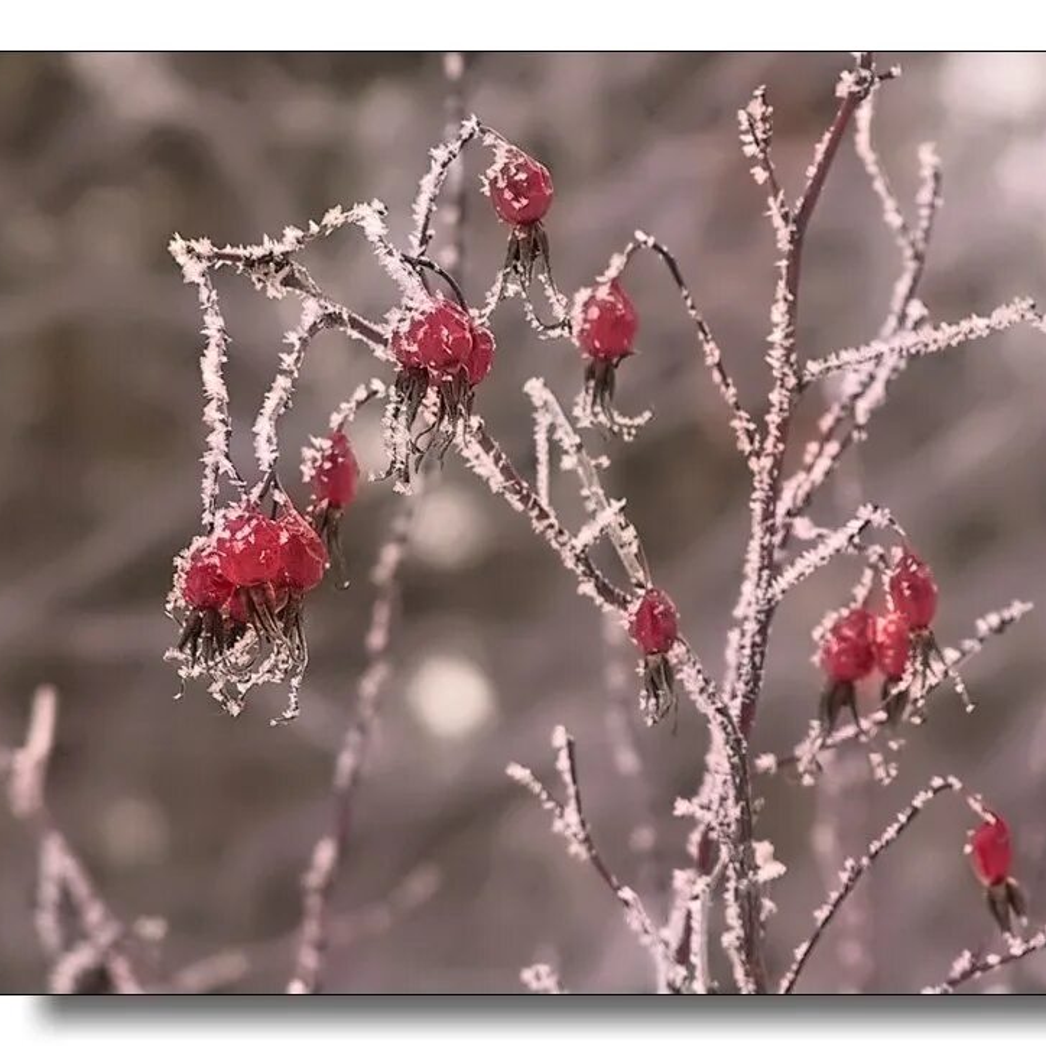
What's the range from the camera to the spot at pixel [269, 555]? 31.1 centimeters
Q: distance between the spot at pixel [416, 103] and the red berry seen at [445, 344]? 15.0 centimeters
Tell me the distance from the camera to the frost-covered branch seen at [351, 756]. 43.8 centimeters
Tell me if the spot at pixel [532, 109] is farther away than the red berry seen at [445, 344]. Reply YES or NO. YES
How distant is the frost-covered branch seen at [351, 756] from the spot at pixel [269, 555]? 13.6 centimeters
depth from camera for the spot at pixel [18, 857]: 45.2 centimeters
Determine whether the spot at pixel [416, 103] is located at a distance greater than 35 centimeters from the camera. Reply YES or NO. YES
